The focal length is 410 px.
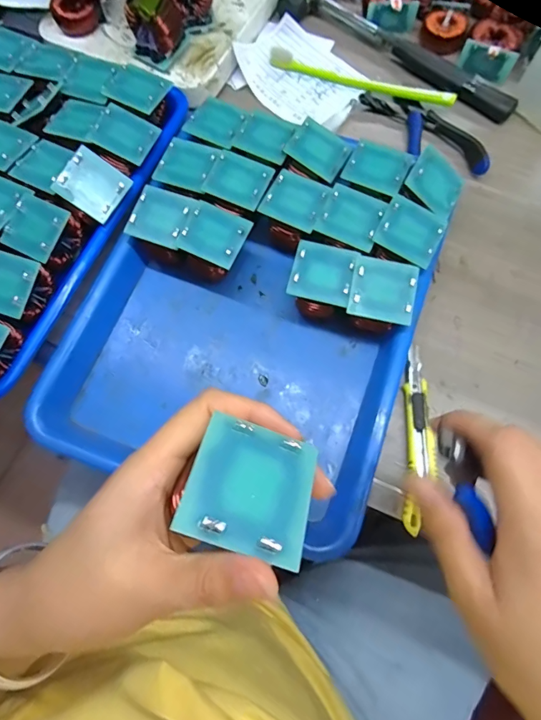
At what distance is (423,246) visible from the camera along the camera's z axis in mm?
305

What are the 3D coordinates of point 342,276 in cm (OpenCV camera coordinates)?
(5.3, -6.1, 29.8)

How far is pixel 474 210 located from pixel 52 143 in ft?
1.243

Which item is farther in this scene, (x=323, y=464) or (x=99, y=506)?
(x=323, y=464)

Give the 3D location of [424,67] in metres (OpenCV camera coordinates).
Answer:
(0.158, -0.299, 0.414)

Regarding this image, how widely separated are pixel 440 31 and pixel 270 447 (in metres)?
0.484

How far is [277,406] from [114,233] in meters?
0.199

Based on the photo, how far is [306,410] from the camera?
0.316 metres

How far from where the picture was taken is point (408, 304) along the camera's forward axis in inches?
11.43

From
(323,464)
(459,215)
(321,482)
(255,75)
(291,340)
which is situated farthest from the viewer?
(255,75)

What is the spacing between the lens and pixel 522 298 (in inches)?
13.44

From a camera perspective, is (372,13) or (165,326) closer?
(165,326)

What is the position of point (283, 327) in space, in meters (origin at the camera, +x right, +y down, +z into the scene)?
(0.010, -0.027, 0.339)

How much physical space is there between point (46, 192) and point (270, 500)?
31.8cm

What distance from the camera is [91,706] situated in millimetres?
191

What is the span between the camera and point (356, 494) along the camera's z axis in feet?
0.893

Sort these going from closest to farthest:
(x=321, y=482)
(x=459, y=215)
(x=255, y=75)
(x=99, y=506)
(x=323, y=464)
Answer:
(x=99, y=506) < (x=321, y=482) < (x=323, y=464) < (x=459, y=215) < (x=255, y=75)

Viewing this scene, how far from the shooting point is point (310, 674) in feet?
1.069

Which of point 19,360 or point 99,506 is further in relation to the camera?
point 19,360

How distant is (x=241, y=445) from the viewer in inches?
6.08

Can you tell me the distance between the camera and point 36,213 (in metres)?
0.318

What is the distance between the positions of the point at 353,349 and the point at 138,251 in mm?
199

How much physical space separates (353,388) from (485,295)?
0.464 feet
